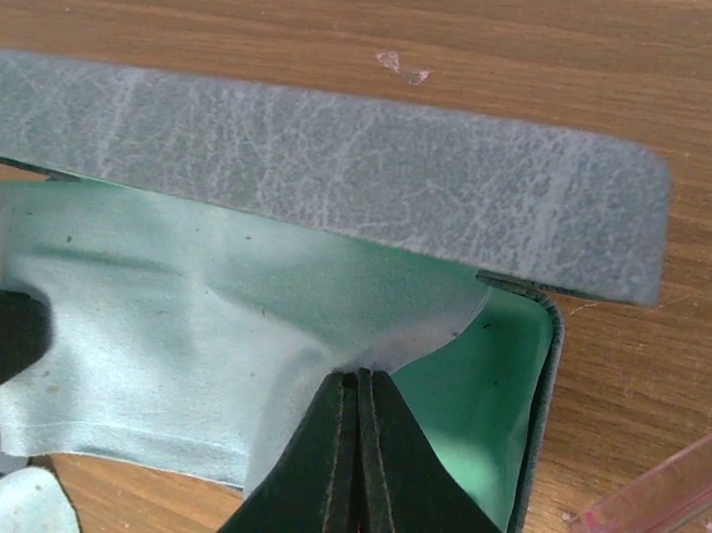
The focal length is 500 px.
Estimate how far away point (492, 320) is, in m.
0.115
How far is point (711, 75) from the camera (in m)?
0.123
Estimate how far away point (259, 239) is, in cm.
9.1
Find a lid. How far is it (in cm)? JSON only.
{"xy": [558, 209], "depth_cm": 5.0}
